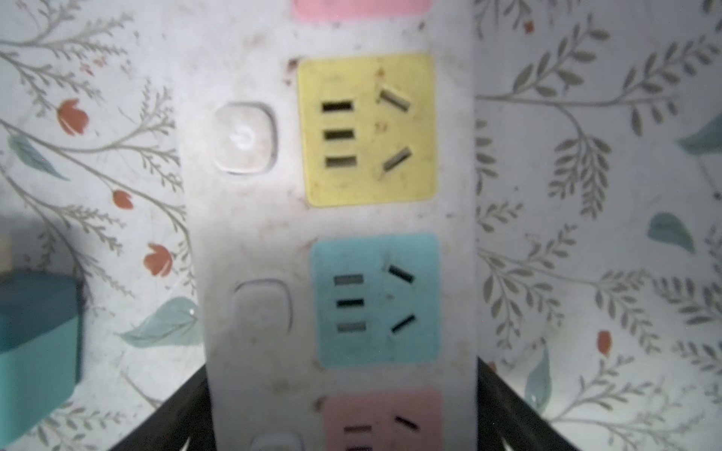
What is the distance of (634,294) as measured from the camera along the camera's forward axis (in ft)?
0.335

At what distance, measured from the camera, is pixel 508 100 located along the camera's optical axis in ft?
0.306

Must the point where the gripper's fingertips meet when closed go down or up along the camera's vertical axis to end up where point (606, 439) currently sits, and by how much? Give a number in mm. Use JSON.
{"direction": "down", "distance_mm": 38}

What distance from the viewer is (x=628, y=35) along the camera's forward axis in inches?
3.61

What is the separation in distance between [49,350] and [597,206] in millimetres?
205

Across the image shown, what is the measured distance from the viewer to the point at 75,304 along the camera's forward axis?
94 millimetres

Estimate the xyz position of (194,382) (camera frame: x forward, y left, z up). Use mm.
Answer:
(74, 45, -45)

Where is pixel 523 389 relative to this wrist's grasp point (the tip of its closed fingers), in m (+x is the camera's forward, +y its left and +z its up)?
(0.011, -0.075, -0.016)

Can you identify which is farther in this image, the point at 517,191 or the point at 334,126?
the point at 517,191

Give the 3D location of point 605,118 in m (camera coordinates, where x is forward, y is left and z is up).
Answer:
(0.095, -0.097, 0.035)

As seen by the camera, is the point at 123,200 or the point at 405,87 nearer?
the point at 405,87

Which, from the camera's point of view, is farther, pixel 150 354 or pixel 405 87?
pixel 150 354

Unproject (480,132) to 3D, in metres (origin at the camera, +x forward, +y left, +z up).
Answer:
(0.094, -0.050, 0.030)

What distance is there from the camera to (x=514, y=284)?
10.1cm

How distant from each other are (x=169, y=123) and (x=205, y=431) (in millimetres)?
94

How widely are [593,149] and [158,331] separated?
0.180 meters

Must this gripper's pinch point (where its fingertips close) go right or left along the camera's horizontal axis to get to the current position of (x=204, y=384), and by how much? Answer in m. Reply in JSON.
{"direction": "left", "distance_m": 0.040}

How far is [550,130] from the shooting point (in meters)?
0.095

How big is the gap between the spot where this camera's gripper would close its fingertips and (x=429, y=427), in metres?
0.034

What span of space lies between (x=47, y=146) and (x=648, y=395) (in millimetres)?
255

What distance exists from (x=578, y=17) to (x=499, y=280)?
0.308 feet

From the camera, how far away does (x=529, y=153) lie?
0.095m

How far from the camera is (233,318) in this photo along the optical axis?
0.066 meters

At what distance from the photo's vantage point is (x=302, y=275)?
0.065m

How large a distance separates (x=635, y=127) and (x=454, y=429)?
12.0 centimetres
